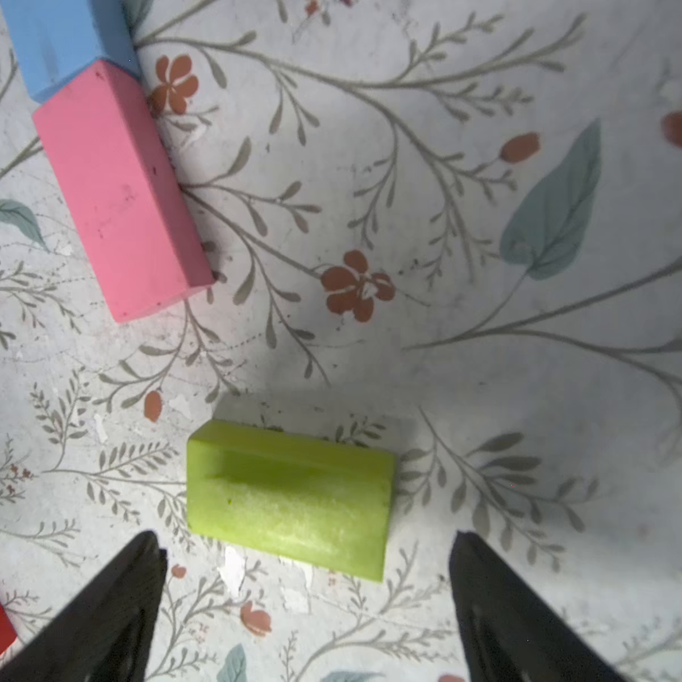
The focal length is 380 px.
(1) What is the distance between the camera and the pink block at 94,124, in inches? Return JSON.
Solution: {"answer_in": 4.1}
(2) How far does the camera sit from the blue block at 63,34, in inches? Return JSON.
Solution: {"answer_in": 4.0}
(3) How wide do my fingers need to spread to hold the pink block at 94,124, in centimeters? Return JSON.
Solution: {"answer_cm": 3.1}
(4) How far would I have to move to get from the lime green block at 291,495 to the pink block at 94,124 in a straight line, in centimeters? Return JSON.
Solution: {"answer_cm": 10.9}
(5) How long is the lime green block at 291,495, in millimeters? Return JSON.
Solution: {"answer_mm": 60}
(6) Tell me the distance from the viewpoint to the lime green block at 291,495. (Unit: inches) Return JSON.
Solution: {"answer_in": 4.2}
